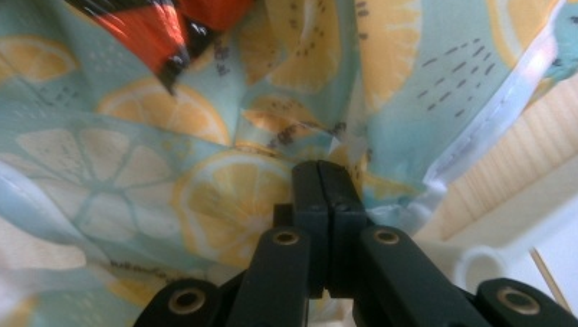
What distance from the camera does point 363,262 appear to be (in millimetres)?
66

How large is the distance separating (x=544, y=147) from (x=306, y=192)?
0.12 meters

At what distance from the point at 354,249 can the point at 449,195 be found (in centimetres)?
7.1

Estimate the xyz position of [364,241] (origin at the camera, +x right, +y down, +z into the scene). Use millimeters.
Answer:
(16, 17, 67)

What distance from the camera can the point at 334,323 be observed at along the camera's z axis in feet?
0.31

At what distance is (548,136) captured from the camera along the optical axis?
0.456ft

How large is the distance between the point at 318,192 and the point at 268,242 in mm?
23

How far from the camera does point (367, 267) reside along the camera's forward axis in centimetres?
6.3

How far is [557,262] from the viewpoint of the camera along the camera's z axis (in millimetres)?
132

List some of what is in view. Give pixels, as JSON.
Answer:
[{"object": "printed bag", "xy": [220, 187]}, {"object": "packet", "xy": [163, 29]}]

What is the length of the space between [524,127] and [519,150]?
0.035 ft

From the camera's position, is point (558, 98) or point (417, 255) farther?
point (558, 98)

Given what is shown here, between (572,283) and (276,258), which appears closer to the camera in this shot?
(276,258)

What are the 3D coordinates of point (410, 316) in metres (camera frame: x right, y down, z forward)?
(0.019, 0.024, 0.048)

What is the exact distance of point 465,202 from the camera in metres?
0.13

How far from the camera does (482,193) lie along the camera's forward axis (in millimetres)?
129

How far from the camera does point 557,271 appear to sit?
0.432 feet
